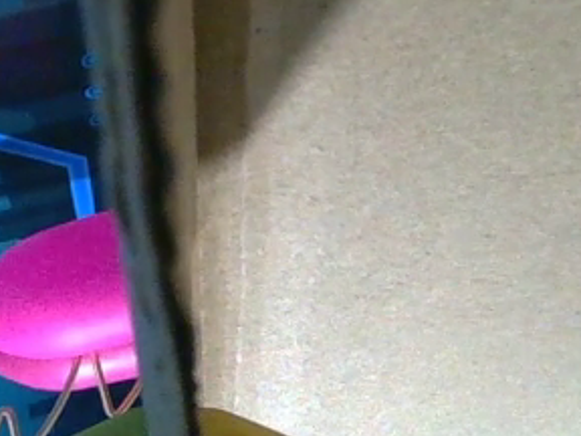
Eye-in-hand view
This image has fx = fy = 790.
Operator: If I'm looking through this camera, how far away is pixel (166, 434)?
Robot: Approximately 72 millimeters
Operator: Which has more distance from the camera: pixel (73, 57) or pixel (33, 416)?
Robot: Pixel (33, 416)
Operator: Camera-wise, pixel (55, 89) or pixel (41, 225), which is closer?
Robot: Pixel (55, 89)
